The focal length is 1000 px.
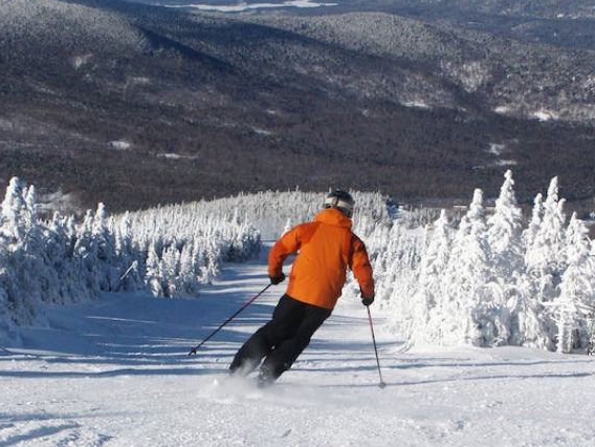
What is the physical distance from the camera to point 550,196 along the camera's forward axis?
1409 inches

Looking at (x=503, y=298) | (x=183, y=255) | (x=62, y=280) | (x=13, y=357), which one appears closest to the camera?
(x=13, y=357)

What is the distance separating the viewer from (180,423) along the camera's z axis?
7856mm

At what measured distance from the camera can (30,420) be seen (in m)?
7.74

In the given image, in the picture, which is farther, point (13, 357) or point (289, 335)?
point (13, 357)

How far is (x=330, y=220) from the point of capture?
385 inches

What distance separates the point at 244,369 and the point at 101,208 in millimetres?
51454

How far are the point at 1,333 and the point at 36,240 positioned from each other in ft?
33.1

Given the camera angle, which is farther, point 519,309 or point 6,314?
point 519,309

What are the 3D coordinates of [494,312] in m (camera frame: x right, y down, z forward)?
(6.34, 2.84, 32.00)

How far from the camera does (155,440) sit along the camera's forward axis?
278 inches

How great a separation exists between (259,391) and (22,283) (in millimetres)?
22601

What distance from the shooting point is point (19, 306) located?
30.1 metres

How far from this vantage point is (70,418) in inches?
315

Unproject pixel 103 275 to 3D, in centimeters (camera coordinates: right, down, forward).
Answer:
(-1124, 300, 5832)

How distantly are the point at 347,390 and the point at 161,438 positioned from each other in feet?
12.1

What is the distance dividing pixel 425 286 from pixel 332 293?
30.5m

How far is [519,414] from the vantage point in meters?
9.05

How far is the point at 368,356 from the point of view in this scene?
21.5 m

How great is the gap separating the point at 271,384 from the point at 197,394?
2.44 ft

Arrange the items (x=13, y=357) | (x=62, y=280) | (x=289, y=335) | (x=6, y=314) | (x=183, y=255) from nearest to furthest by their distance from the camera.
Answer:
(x=289, y=335) → (x=13, y=357) → (x=6, y=314) → (x=62, y=280) → (x=183, y=255)

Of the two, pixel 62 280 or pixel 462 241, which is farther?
pixel 62 280

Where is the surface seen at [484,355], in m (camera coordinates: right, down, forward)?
(3.46, 2.43, 18.43)
